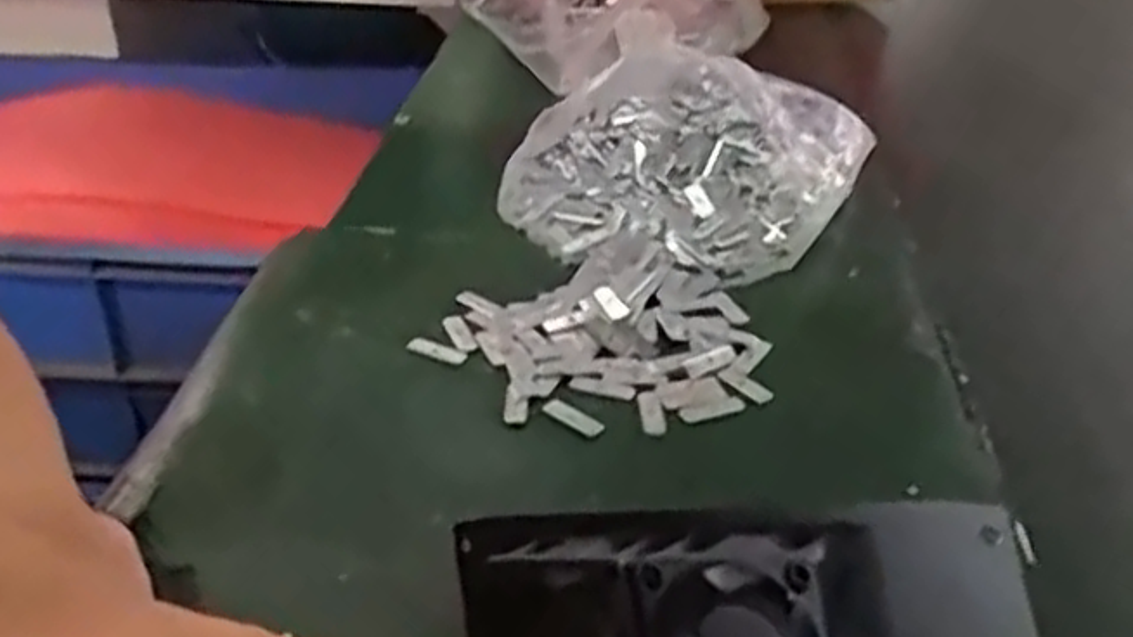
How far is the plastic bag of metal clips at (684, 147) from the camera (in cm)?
55.8
